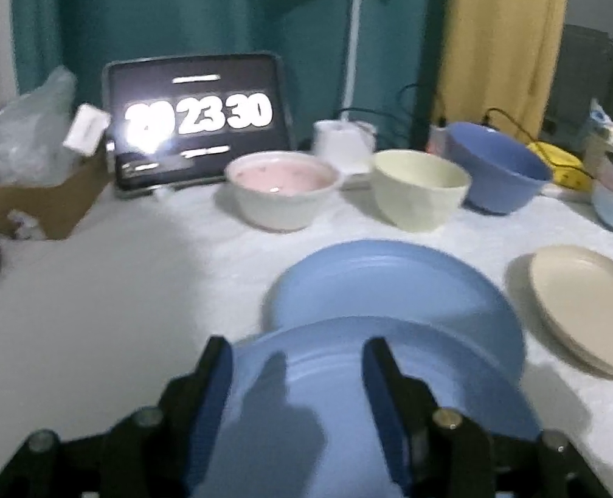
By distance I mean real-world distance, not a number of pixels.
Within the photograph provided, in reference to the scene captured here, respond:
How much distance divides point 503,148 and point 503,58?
15.5 cm

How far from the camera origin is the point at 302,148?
0.58 m

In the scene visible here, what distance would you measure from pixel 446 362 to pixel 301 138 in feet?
1.47

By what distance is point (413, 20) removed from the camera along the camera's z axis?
1.628ft

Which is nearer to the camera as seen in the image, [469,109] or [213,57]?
[213,57]

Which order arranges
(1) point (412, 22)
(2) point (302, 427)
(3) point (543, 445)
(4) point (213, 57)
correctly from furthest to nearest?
(1) point (412, 22) → (4) point (213, 57) → (2) point (302, 427) → (3) point (543, 445)

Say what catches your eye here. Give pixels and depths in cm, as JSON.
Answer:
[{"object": "cardboard box", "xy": [41, 203], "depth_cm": 31.5}, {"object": "larger blue plate", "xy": [394, 288], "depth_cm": 31.8}, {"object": "small blue plate", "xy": [357, 470], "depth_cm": 17.0}]

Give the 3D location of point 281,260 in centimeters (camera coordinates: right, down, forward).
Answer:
(-2.3, 1.1, 35.2)

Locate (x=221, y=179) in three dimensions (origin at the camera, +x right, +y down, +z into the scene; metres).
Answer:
(-0.112, -0.092, 0.479)

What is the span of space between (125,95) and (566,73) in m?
1.12

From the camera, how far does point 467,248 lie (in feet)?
1.30

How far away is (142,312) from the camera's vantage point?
0.28m

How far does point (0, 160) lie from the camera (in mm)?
282

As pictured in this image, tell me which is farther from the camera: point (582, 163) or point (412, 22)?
point (582, 163)

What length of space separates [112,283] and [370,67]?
461 mm

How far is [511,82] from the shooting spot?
1.684ft

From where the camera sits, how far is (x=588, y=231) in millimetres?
449

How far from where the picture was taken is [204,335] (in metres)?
0.27
